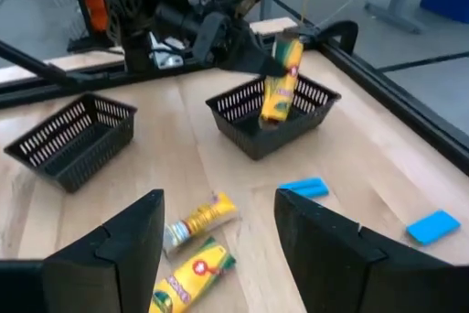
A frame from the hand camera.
The horizontal offset in the image from the tool tip to the blue eraser near column 440, row 224 is 9.6 in right.
Counting only the direction the gripper points, the blue eraser near column 440, row 224 is ahead of the jaw tips by 6.3 in.
According to the wrist camera, the blue eraser near column 440, row 224 sits relative to the claw's center line at 4.8 in down.
